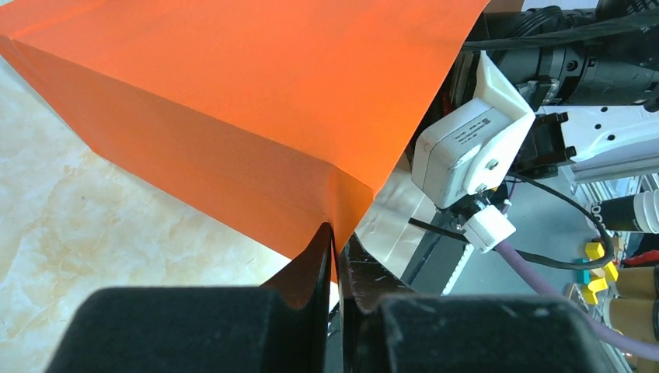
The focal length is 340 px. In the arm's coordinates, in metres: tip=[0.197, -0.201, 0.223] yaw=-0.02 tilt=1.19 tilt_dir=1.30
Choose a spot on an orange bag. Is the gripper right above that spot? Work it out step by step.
Orange bag: at (252, 101)
Spot straight below the gripper: (219, 252)
Gap right in the picture ≈ -0.041 m (measured in the arm's xy plane; from this camera angle, the point appears right of the landing spot)
Gap up in the picture ≈ 0.051 m
Picture right, in the arm's axes = (cos(yaw), sin(yaw)) = (cos(-0.02), sin(-0.02)) = (1.000, -0.020)
Picture up, in the arm's axes = (-sin(yaw), cos(yaw)) = (0.020, 1.000)
Move = gap right × picture right + gap up × picture up = -0.041 × (1.000, -0.020) + 0.051 × (0.020, 1.000) = (-0.040, 0.052) m
New position = tip + move = (0.197, -0.201) + (-0.040, 0.052) = (0.157, -0.149) m
Distance to move = √((-0.040)² + 0.052²) = 0.066 m
Lined up (within 0.02 m)? 0.066 ≥ 0.02, so no
